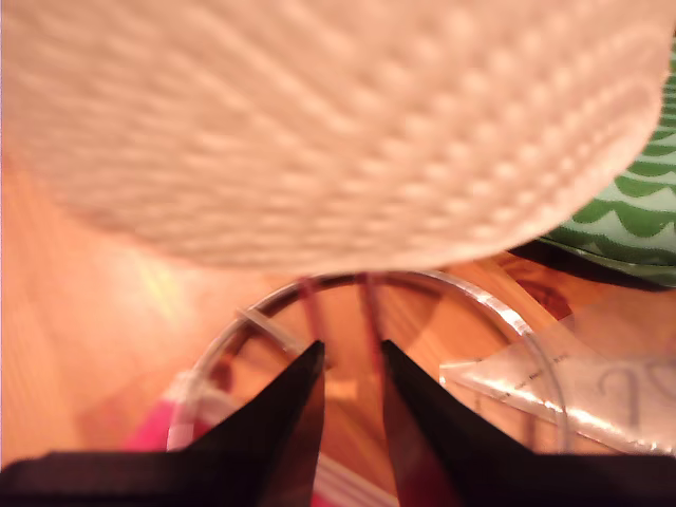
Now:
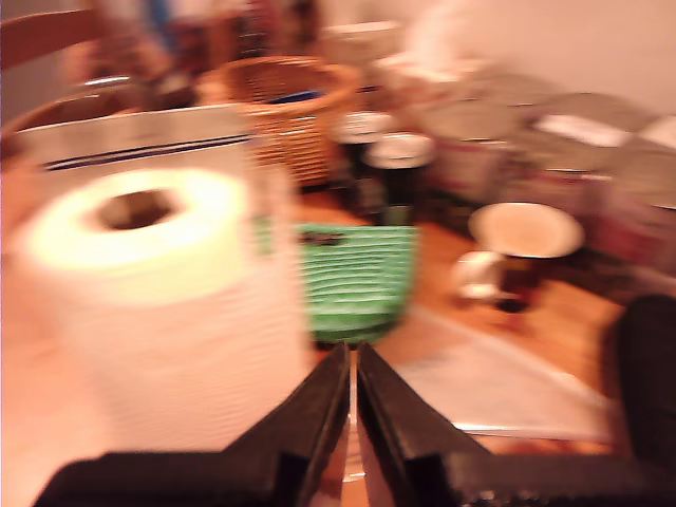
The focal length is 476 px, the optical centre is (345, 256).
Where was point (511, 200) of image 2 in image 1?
out of view
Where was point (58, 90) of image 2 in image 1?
out of view
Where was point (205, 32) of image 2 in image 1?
out of view
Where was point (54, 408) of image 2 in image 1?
[81, 245]
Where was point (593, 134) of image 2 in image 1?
out of view
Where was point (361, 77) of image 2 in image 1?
out of view
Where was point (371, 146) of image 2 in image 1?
out of view
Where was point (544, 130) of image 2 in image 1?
out of view
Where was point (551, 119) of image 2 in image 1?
out of view
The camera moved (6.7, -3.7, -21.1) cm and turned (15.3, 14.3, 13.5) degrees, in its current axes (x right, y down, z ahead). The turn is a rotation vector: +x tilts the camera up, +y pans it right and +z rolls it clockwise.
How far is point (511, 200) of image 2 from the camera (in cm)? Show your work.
Match in image 1: out of view, so can't triangulate
Depth by eye ≈ 49.1 cm
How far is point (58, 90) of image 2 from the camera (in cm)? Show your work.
Match in image 1: out of view, so can't triangulate
Depth by eye ≈ 88.0 cm
